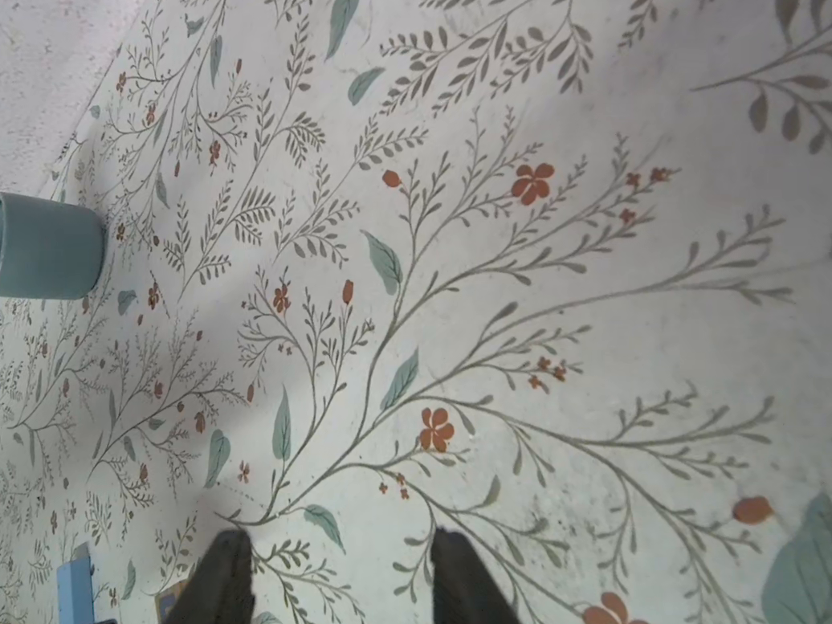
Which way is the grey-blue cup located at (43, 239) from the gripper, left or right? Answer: Left.
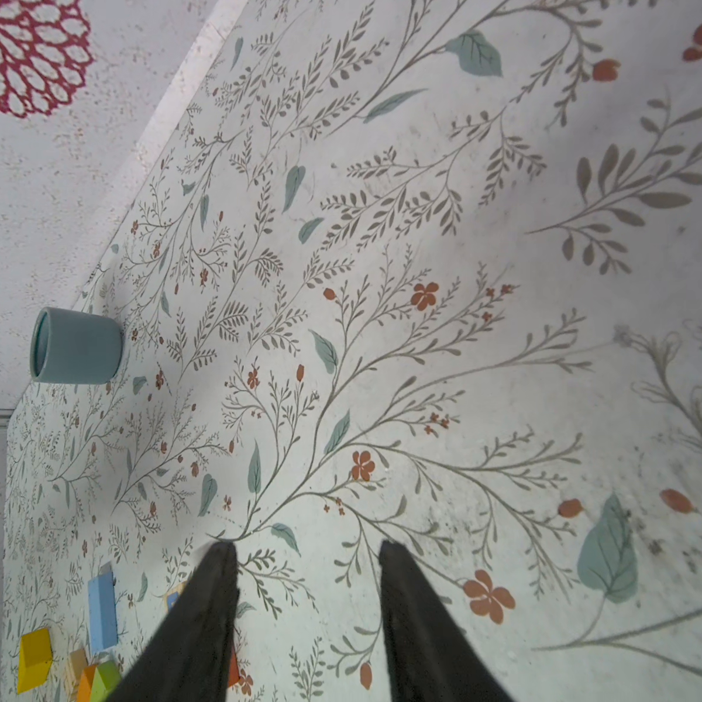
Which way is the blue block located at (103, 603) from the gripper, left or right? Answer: Left.
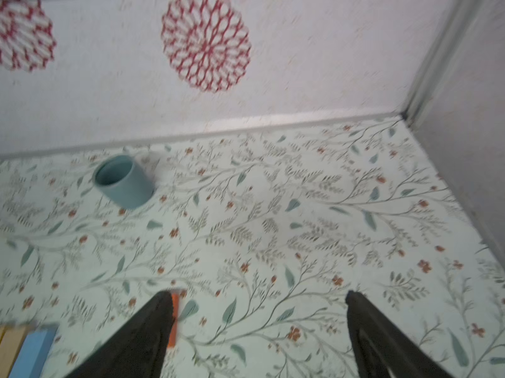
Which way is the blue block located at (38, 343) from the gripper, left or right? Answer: Left.
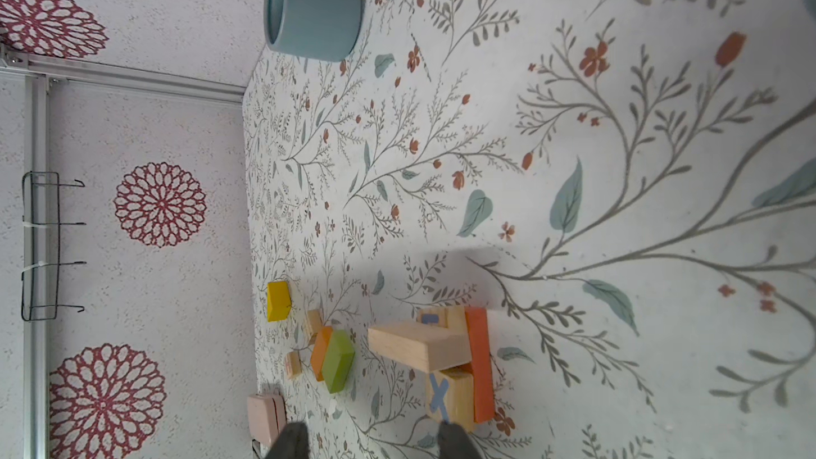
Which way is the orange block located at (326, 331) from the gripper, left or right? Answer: Left.
